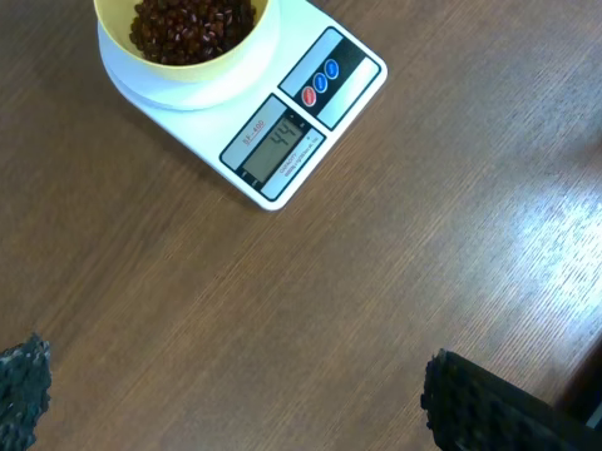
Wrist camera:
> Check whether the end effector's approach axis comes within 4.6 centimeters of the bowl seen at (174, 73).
no
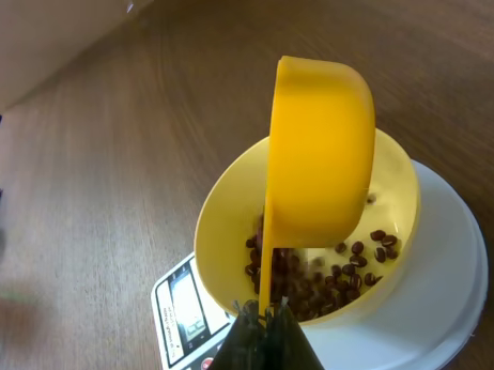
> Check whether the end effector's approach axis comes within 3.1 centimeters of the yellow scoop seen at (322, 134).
no
